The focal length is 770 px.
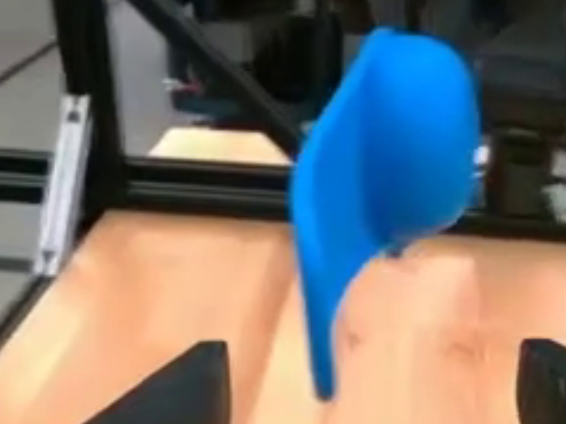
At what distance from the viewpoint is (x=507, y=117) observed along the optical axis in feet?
1.950

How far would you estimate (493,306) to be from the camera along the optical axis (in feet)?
1.792

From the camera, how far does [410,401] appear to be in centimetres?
46.4

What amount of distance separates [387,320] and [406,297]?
0.034m

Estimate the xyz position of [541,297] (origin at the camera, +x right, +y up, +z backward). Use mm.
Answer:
(188, -63, -556)

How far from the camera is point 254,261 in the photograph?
0.608 metres

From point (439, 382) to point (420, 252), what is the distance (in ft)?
0.505

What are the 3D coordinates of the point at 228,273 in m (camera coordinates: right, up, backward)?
(-0.042, -0.048, -0.592)

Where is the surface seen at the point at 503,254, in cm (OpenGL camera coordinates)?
(17.4, -3.4, -60.6)

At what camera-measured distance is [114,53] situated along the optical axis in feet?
2.091

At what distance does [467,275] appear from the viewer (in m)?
0.581

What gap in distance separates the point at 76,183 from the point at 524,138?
0.360 metres

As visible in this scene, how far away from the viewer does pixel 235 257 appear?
613 millimetres

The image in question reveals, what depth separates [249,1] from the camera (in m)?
0.292

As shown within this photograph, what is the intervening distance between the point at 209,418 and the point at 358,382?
15.91 inches

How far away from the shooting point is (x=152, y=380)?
0.297 ft

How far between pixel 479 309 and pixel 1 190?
43.8 cm

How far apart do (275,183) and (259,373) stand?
0.237 m
